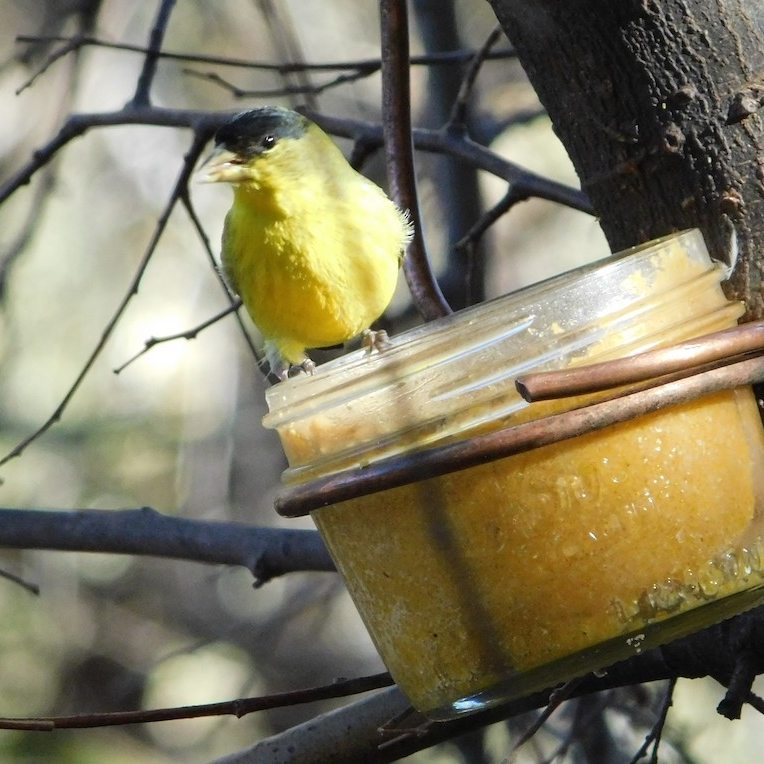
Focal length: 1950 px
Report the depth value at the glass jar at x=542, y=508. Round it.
0.35 m
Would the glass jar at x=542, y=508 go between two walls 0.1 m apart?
Yes
